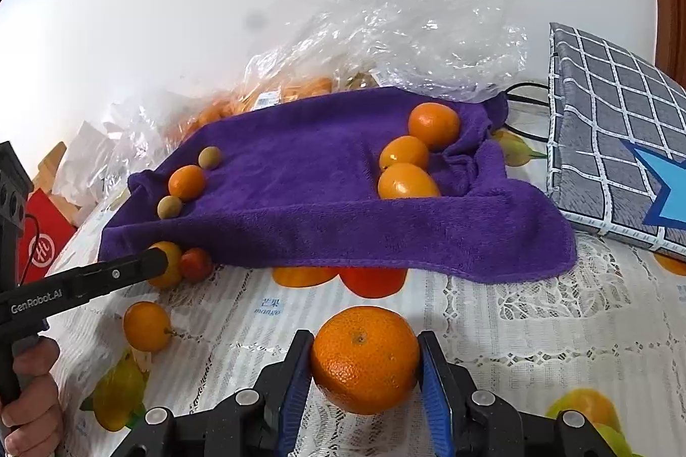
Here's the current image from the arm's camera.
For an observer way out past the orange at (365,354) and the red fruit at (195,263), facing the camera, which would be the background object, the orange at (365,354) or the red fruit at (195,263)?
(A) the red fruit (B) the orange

(B) the orange

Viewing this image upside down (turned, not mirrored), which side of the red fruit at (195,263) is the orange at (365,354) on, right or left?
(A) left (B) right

(A) left

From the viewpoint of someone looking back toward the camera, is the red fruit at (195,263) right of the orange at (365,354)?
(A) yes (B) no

(A) yes

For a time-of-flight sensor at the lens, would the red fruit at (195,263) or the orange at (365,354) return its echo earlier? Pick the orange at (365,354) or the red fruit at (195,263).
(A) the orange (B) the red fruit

(A) the orange

